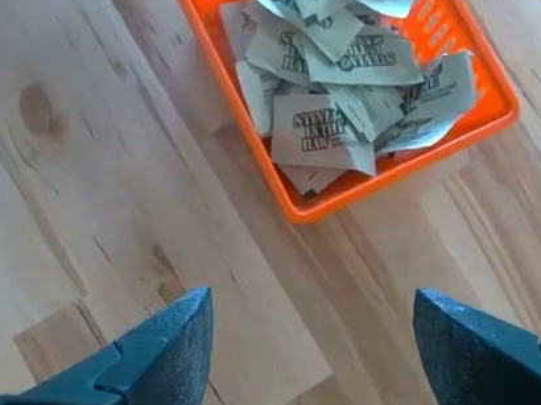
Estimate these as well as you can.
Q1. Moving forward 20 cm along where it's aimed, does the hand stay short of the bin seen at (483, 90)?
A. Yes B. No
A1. B

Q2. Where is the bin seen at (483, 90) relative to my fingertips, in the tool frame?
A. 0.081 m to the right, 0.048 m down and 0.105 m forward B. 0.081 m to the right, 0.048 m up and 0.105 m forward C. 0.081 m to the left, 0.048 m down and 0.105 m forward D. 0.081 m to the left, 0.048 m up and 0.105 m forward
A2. B

